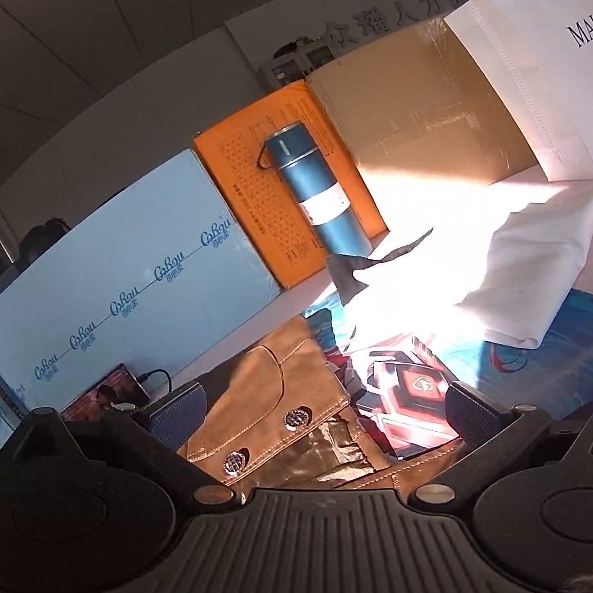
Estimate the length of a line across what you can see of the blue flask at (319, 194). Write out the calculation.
Actual span ≈ 6.3 cm
Opposite edges: (300, 207), (338, 183)
Apparent span = √((338 - 300)² + (207 - 183)²) = 45 px
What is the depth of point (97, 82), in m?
2.81
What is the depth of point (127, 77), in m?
3.15
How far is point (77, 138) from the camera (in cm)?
323.8
